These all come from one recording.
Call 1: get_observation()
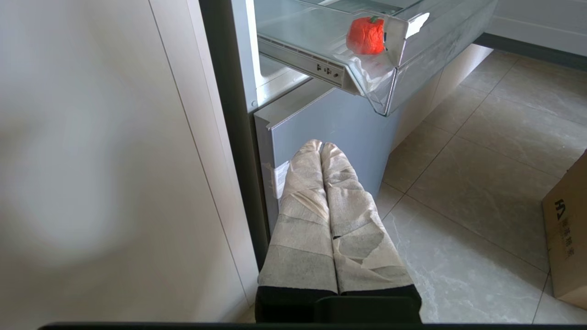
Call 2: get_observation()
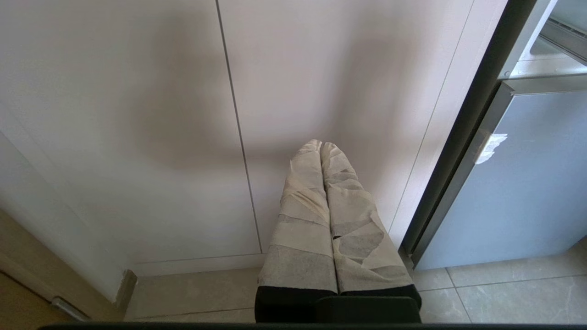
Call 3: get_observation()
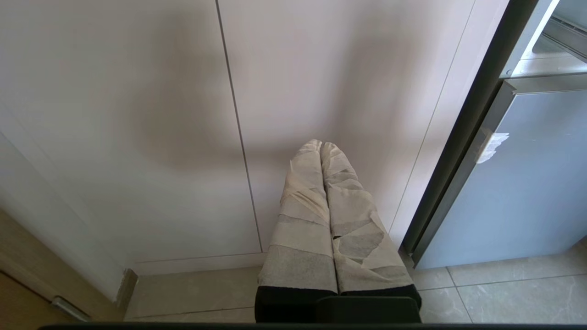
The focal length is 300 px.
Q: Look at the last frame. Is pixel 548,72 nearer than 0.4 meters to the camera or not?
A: No
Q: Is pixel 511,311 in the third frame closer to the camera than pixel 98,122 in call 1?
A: No
